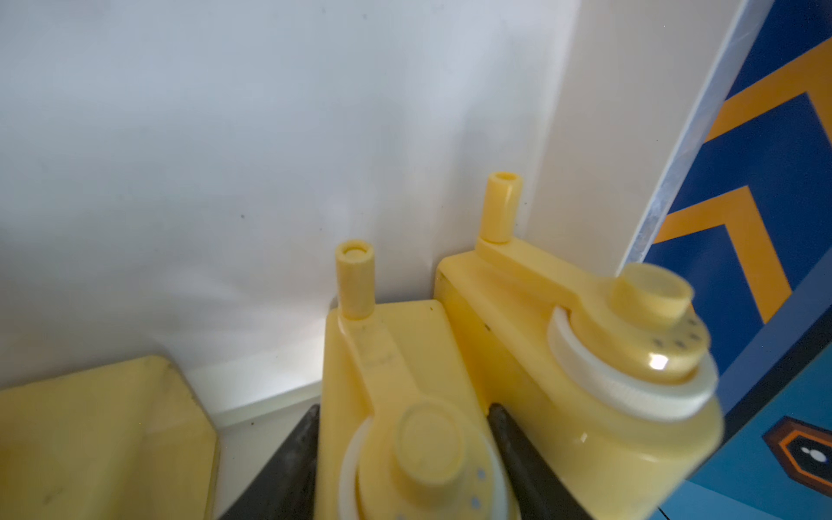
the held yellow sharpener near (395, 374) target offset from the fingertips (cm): left 0.4, up 2.7 and back 0.7
